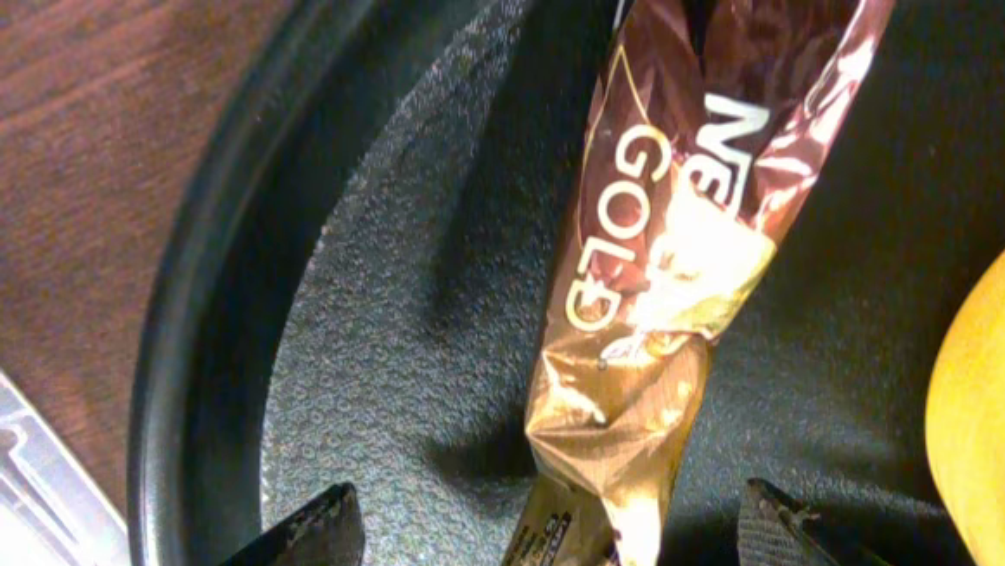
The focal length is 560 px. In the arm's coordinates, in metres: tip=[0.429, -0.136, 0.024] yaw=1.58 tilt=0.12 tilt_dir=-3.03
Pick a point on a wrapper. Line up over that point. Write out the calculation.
Wrapper: at (729, 85)
Spot straight below the gripper: (550, 492)
Offset right in the picture: about 0.026 m
Offset up in the picture: about 0.068 m
Picture right, in the arm's axes = (cos(yaw), sin(yaw)) = (cos(1.58), sin(1.58)) = (-0.009, 1.000)
Picture up, in the arm's axes = (-sin(yaw), cos(yaw)) = (-1.000, -0.009)
Move = offset right * picture right + offset up * picture up = 0.026 * (-0.009, 1.000) + 0.068 * (-1.000, -0.009) = (-0.068, 0.025) m
Target = tip + move = (0.429, -0.136) + (-0.068, 0.025) = (0.361, -0.111) m
Distance to move = sqrt((-0.068)^2 + 0.025^2) = 0.072 m
Lined up already (within 0.02 m)? 0.072 >= 0.02, so no
